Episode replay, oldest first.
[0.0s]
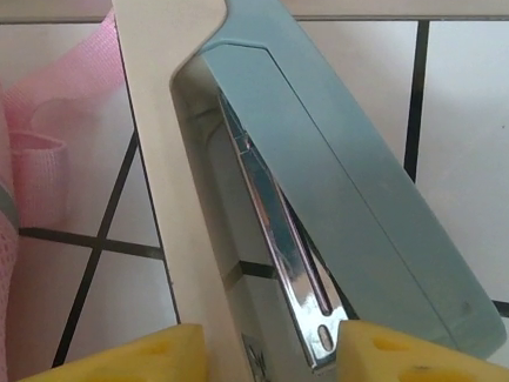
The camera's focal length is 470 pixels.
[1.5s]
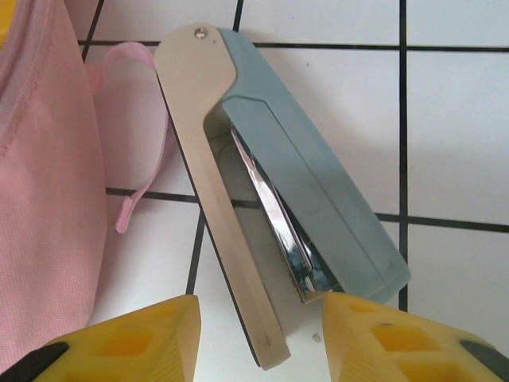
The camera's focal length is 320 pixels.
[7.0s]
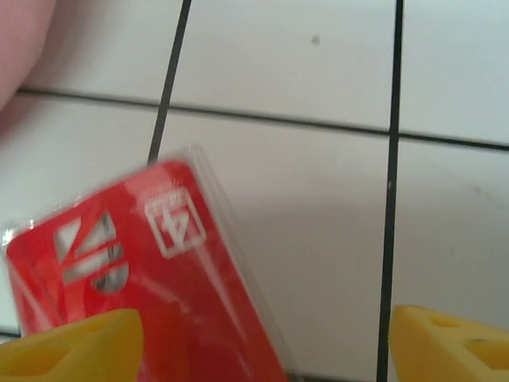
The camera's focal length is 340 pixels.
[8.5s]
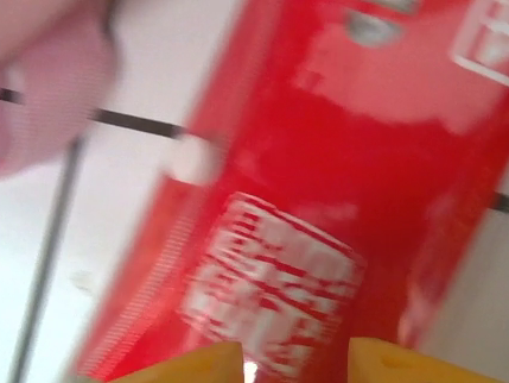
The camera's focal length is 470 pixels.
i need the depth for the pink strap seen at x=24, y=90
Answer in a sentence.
The depth at the pink strap seen at x=24, y=90 is 13.5 centimetres.
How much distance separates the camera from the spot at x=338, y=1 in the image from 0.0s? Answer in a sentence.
The depth of the spot at x=338, y=1 in the image from 0.0s is 18.2 centimetres.
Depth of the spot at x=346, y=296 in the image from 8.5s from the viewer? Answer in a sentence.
The camera's distance to the spot at x=346, y=296 in the image from 8.5s comes out to 10.9 centimetres.
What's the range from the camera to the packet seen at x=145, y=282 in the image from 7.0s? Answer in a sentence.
The camera sees the packet seen at x=145, y=282 in the image from 7.0s at a depth of 12.6 centimetres.
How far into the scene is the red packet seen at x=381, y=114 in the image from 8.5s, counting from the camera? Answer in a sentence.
From where the picture was taken, the red packet seen at x=381, y=114 in the image from 8.5s is about 11.1 centimetres away.
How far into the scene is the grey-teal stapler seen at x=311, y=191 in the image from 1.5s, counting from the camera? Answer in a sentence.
Looking through the camera, the grey-teal stapler seen at x=311, y=191 in the image from 1.5s is about 12.6 centimetres away.
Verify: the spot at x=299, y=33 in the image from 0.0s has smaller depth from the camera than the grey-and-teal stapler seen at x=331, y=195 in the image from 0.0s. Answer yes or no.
No
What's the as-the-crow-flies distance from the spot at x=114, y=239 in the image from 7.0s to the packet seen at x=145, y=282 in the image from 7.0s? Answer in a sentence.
The real-world distance between the spot at x=114, y=239 in the image from 7.0s and the packet seen at x=145, y=282 in the image from 7.0s is approximately 2.1 centimetres.
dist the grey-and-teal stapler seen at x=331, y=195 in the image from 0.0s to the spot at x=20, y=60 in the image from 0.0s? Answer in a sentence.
Between the grey-and-teal stapler seen at x=331, y=195 in the image from 0.0s and the spot at x=20, y=60 in the image from 0.0s, the distance is 17.6 centimetres.
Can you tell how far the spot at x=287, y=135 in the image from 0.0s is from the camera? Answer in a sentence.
From where the picture was taken, the spot at x=287, y=135 in the image from 0.0s is about 11.8 centimetres away.
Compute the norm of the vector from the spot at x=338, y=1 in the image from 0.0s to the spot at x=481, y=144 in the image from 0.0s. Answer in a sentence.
Taking depth into account, the spot at x=338, y=1 in the image from 0.0s and the spot at x=481, y=144 in the image from 0.0s are 8.2 centimetres apart.
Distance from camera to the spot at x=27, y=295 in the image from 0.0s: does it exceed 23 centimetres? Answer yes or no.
No
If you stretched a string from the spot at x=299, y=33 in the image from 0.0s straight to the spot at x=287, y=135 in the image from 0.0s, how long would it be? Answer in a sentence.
The distance from the spot at x=299, y=33 in the image from 0.0s to the spot at x=287, y=135 in the image from 0.0s is 3.5 centimetres.
